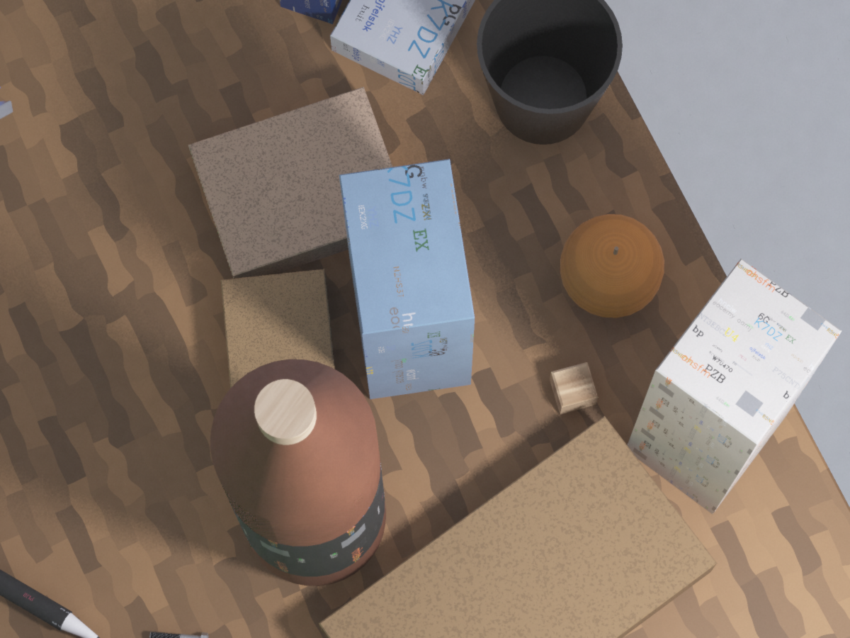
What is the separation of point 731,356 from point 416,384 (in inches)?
10.31

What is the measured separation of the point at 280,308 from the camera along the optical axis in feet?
5.027

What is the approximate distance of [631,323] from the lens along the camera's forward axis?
1.556 meters

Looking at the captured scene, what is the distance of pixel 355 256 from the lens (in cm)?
139.1

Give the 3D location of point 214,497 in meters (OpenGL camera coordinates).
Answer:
(-0.130, -0.110, -1.530)

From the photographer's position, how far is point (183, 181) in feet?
5.184

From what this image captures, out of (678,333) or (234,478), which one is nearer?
(234,478)

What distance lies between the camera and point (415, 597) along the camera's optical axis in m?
1.475

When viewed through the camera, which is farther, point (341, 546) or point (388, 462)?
point (388, 462)

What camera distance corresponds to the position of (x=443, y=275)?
1.388m

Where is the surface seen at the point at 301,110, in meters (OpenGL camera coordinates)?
(-0.078, 0.131, -1.562)

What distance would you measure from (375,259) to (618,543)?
0.239 meters

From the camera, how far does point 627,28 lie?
2303 millimetres

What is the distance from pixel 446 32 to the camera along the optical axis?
5.164 ft

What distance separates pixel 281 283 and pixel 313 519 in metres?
0.278

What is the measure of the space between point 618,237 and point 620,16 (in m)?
0.833

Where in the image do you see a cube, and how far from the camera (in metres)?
(573, 388), 1.522 metres
